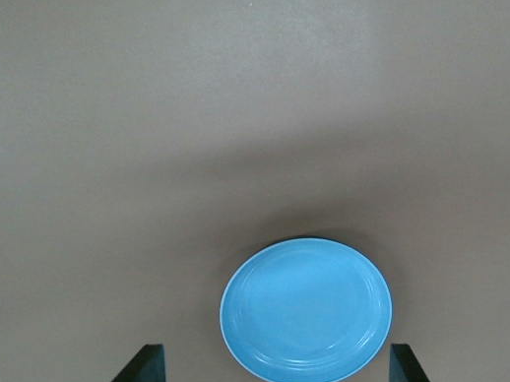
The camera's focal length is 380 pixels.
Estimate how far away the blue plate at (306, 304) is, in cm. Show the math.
Actual span ≈ 19.6 cm
Edge pixels: (221, 313), (391, 313)
Span in pixels = 391 − 221 = 170 px
Distance = focal length × actual span / span in pixels = 380 × 19.6 / 170 = 43.8 cm
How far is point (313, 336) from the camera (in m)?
0.47
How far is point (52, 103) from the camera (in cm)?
37.5
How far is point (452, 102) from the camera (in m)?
0.40
